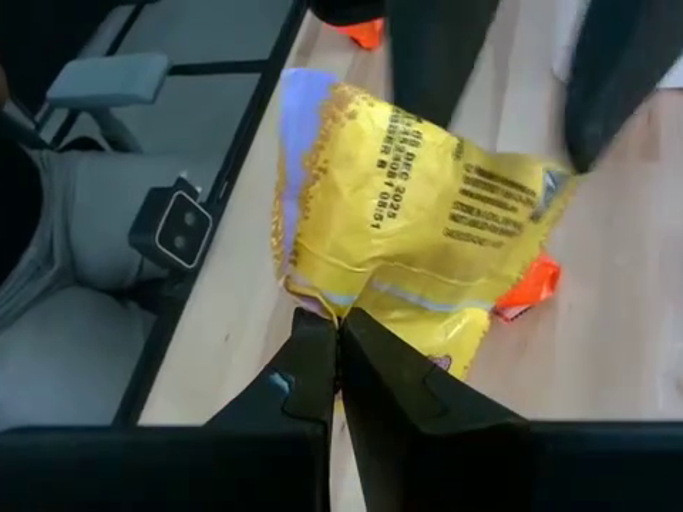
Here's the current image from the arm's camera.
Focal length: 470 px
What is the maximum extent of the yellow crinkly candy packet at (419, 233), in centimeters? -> It measures roughly 6.3 cm.
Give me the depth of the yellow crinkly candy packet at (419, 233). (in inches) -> It's 3.9 in away.
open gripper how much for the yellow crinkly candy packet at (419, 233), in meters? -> Looks like 0.044 m.
